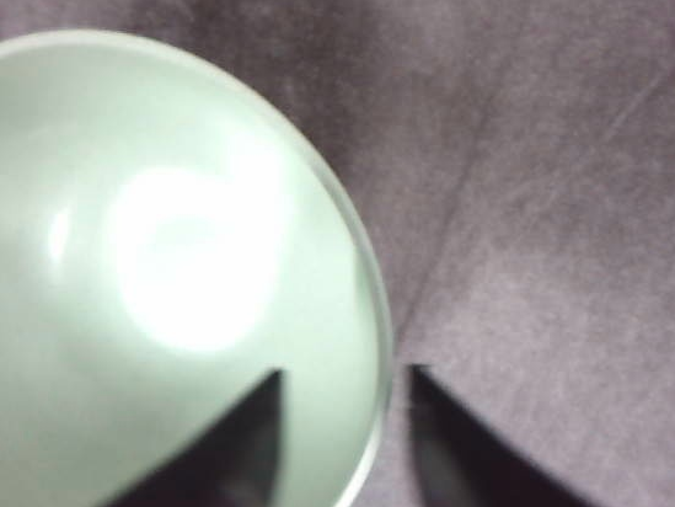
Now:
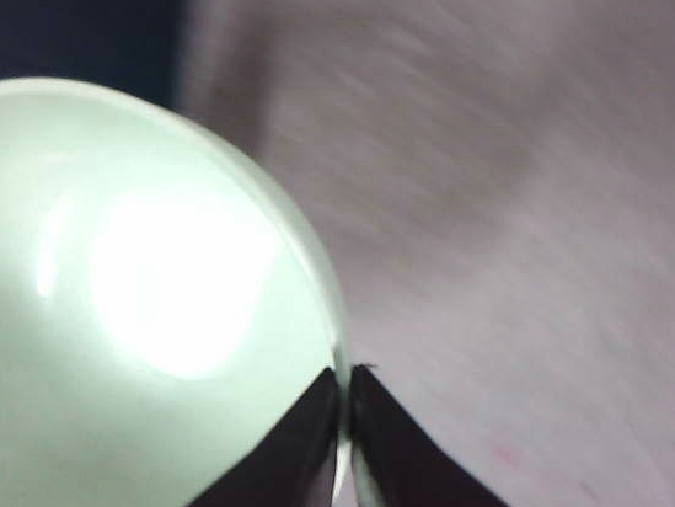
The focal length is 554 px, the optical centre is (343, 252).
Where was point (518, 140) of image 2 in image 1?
[375, 43]
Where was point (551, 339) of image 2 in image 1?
[464, 313]
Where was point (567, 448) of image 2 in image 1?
hidden
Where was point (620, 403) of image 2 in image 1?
[570, 389]
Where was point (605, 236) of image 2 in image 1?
[515, 162]
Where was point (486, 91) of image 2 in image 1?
out of view
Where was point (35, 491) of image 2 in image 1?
out of view
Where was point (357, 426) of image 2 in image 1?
on the gripper
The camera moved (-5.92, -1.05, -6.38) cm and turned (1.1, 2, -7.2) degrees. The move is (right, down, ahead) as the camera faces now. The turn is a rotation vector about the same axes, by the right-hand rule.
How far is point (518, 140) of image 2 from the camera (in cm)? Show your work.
Match in image 1: (375, 43)
Lens distortion: small
With the camera's turn undone = (375, 43) rotated by (-1.1, -2, 7.2) degrees = (381, 60)
Shift in x = 381 - 518 = -137 px
Pixels from centre = 381 - 343 = 38 px
Depth = (focal length * move right - pixels from centre * move ahead) / shift = (554 * (-5.92) - 38 * (-6.38)) / (-137) = (-3279.68 - (-242.44)) / (-137) = -3037.24 / (-137) = 22.2 cm
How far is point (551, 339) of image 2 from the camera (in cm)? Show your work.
Match in image 1: (464, 313)
Lens distortion: small
With the camera's turn undone = (464, 313) rotated by (-1.1, -2, 7.2) degrees = (435, 337)
Shift in x = 435 - 551 = -116 px
Pixels from centre = 435 - 343 = 92 px
Depth = (focal length * move right - pixels from centre * move ahead) / shift = (554 * (-5.92) - 92 * (-6.38)) / (-116) = (-3279.68 - (-586.96)) / (-116) = -2692.72 / (-116) = 23.2 cm
